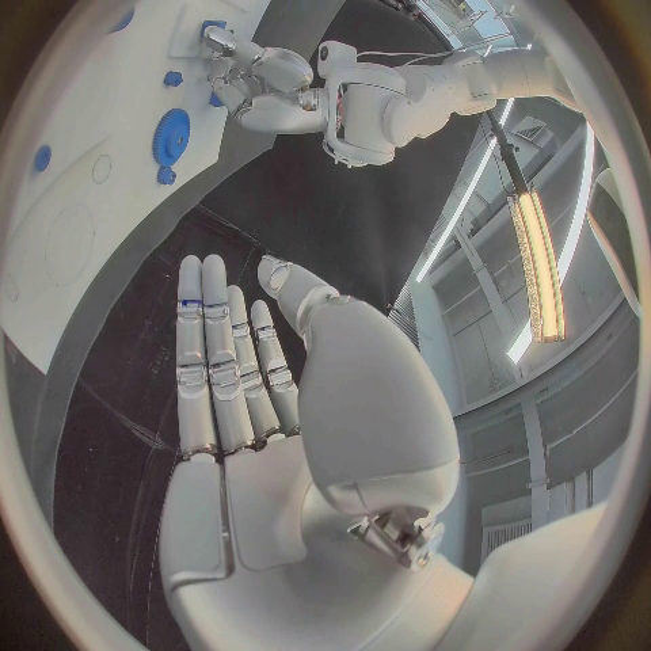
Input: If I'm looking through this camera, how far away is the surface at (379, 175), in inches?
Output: It's roughly 34.8 in from the lens.
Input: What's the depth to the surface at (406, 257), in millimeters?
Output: Looks like 1191 mm.
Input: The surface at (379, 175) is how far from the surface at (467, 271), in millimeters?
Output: The distance is about 2163 mm.
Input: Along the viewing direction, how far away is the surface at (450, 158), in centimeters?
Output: 85.1 cm or so.
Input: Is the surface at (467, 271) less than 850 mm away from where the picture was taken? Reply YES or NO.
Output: NO
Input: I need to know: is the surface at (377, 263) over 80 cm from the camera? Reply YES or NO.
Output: YES
